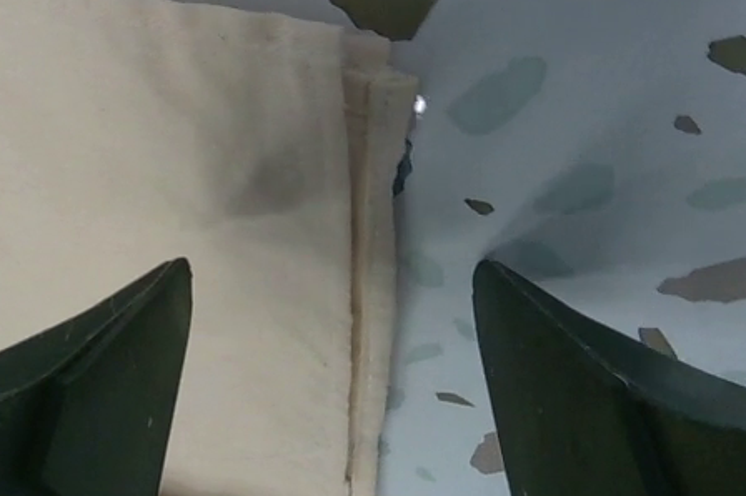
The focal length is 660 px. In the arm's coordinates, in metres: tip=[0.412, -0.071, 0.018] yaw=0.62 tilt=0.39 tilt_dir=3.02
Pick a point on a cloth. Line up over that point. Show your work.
Cloth: pixel (19, 138)
Going straight down, the gripper lands at: (344, 249)
Error right in the image ≈ -0.088 m
Error up in the image ≈ 0.016 m
Image right, in the arm's axes = (cos(yaw), sin(yaw)) = (cos(0.62), sin(0.62)) = (0.814, 0.581)
Image up, in the arm's axes = (-sin(yaw), cos(yaw)) = (-0.581, 0.814)
Move = error right × image right + error up × image up = -0.088 × (0.814, 0.581) + 0.016 × (-0.581, 0.814) = (-0.081, -0.038) m
Target = tip + move = (0.412, -0.071) + (-0.081, -0.038) = (0.331, -0.109) m
Length of the move = √((-0.081)² + (-0.038)²) = 0.089 m
Already lined up (within 0.02 m)? 0.089 ≥ 0.02, so no
